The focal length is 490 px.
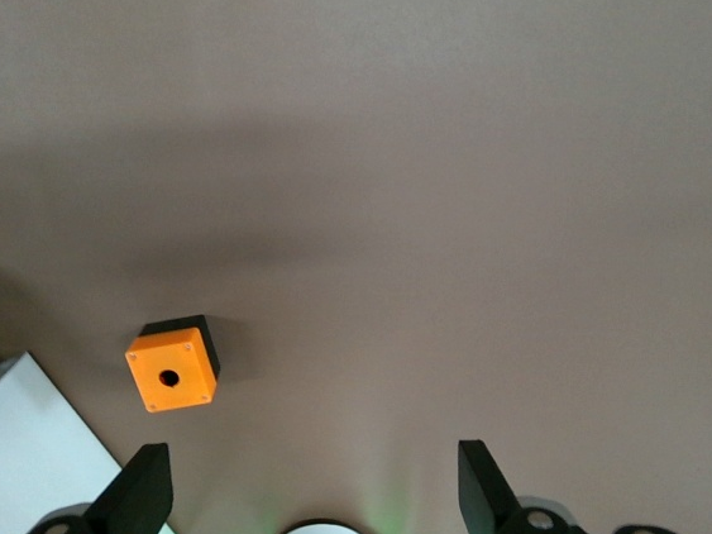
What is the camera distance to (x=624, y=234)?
0.561m

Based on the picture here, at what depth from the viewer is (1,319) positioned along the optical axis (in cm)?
54.0

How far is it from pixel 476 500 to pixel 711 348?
655 mm

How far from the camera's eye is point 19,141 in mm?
474

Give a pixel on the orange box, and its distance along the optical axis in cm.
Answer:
(172, 368), 50.9 cm

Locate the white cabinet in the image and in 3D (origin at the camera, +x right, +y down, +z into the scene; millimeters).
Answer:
[14,453], at (-341, 186, 477)

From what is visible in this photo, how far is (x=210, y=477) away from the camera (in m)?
0.649

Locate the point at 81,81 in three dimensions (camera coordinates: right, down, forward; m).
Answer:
(-0.261, -0.177, 0.458)

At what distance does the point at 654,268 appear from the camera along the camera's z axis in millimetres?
580

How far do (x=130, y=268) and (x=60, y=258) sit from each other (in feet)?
0.246

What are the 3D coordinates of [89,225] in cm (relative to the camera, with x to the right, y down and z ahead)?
(-28.2, -4.4, 51.0)

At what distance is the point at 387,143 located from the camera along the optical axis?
50.2 cm

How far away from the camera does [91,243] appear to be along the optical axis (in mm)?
517

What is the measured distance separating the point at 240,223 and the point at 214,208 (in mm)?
32

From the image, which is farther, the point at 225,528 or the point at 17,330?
the point at 225,528

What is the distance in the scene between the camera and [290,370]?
23.41 inches

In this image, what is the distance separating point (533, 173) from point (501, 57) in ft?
0.408

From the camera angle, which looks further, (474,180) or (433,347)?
(433,347)

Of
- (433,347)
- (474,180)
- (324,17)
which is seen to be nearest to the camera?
(324,17)
